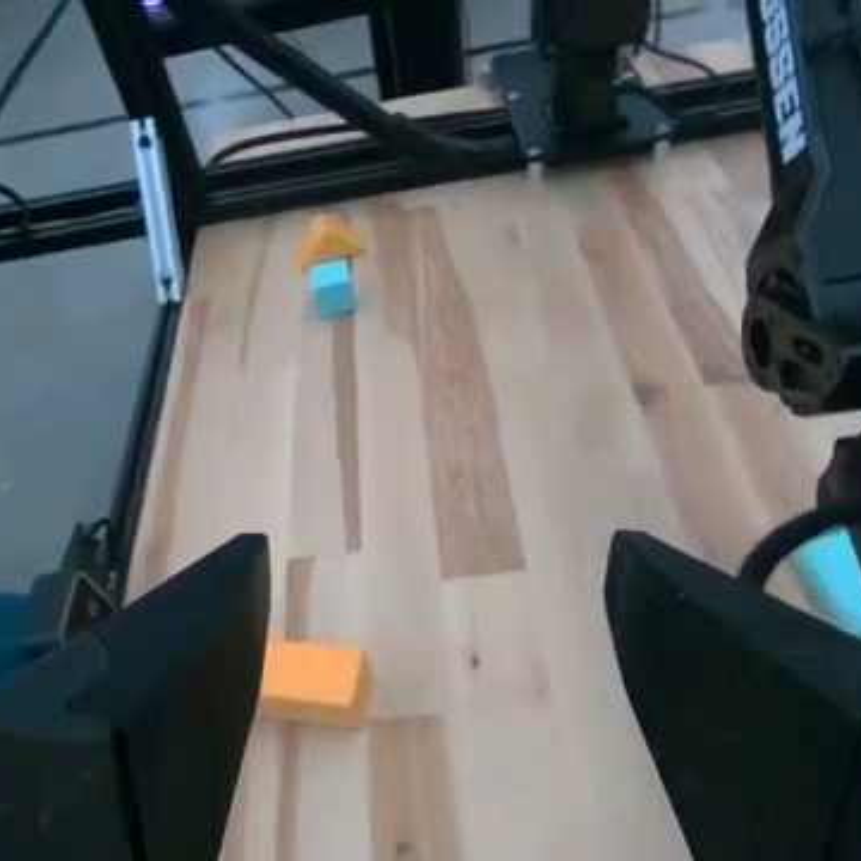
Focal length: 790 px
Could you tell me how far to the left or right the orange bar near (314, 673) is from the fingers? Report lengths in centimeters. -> 3.6 cm left.
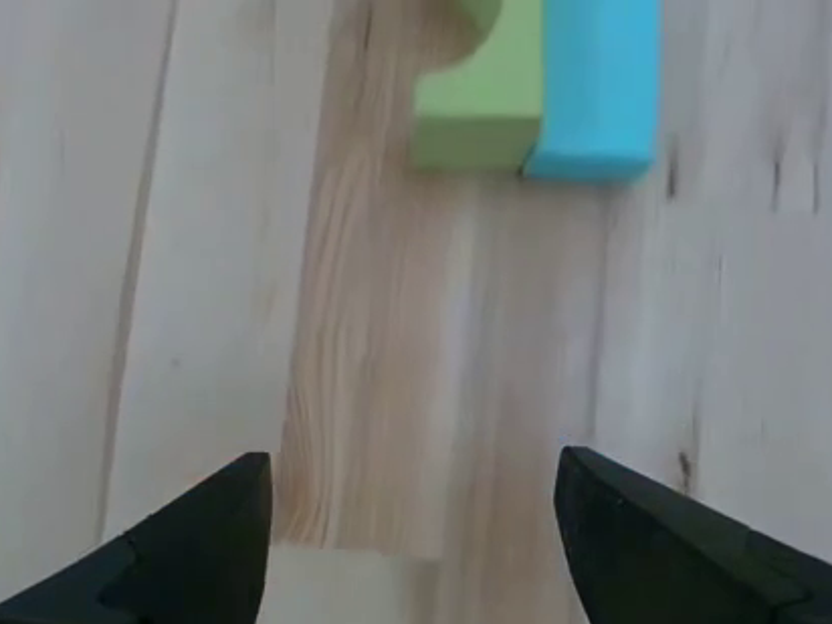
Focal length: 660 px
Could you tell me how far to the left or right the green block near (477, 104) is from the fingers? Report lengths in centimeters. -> 1.7 cm right.
